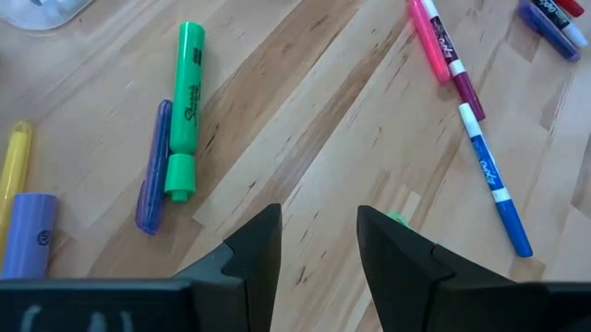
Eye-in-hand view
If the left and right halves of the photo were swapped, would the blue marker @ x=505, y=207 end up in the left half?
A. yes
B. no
A
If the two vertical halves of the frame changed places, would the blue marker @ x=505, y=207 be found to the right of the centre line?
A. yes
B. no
B
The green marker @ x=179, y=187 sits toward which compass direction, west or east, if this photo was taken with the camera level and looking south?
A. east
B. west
A
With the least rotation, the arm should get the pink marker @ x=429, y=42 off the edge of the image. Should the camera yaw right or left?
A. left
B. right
A
